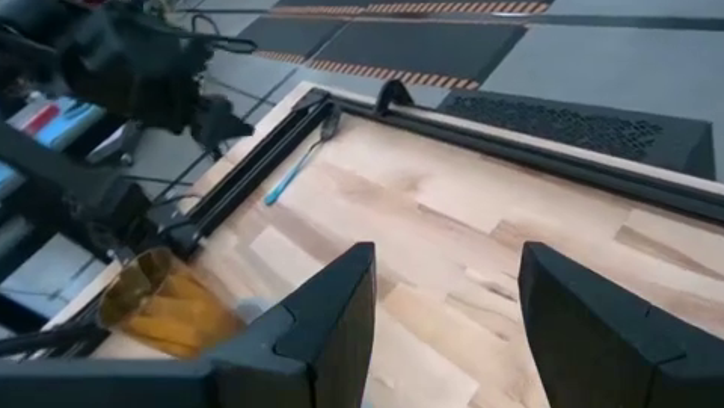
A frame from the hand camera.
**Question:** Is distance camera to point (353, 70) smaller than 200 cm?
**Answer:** no

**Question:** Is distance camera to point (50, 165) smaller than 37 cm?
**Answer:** no

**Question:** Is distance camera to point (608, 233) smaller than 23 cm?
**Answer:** no

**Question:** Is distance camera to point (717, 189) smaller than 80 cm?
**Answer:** yes

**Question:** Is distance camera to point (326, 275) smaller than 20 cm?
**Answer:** yes

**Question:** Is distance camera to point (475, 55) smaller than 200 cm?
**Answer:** no

